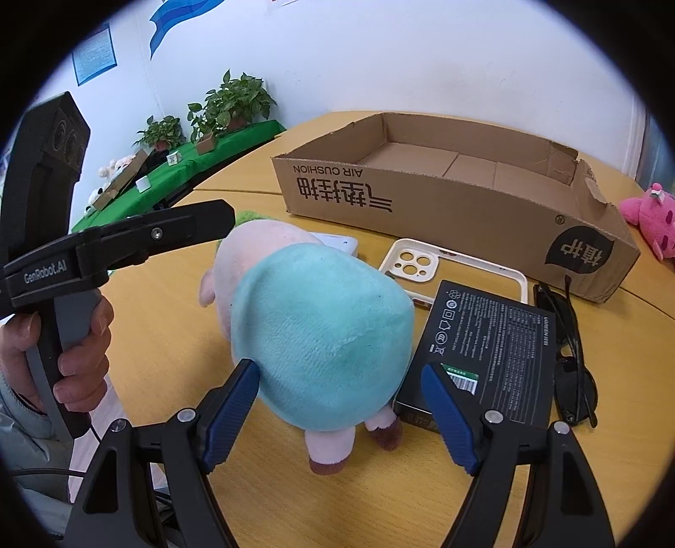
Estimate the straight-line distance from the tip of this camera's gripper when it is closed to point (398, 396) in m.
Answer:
0.041

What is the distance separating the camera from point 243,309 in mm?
121

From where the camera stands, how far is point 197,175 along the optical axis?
3.008ft

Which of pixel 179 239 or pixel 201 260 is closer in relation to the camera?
pixel 179 239

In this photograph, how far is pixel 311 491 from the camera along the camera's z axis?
139 mm

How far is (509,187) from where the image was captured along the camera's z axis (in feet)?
1.085

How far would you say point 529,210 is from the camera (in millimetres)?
169

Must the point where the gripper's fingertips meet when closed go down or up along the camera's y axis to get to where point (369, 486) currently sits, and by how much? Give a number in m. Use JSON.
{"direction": "down", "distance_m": 0.094}

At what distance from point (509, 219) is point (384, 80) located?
962 mm

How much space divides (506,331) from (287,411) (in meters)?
0.146

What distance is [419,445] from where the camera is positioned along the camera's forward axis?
150 millimetres

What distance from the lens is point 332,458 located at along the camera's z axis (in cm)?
12.1

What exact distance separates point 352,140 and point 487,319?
41.9 cm

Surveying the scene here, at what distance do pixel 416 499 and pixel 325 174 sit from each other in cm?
31.4

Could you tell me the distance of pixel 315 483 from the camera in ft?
0.468

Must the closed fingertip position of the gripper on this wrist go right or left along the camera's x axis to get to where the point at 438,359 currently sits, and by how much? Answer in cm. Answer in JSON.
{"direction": "right", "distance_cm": 5.9}

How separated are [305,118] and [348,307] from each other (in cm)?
131.1

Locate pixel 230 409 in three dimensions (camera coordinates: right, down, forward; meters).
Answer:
(-0.039, 0.042, 0.080)

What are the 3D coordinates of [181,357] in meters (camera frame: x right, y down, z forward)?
(-0.165, 0.069, 0.229)

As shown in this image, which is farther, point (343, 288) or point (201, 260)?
point (201, 260)

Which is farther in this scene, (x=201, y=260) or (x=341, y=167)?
(x=201, y=260)

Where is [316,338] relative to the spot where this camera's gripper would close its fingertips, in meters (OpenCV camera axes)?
(-0.011, -0.017, -0.023)

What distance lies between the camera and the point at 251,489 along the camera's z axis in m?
0.141

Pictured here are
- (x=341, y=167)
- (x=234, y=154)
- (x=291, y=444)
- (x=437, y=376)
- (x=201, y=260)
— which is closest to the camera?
(x=437, y=376)

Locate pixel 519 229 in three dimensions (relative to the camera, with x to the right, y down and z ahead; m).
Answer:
(0.164, -0.056, 0.189)

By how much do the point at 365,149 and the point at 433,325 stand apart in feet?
1.449

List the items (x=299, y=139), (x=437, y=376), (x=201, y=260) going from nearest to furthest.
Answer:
(x=437, y=376) → (x=201, y=260) → (x=299, y=139)
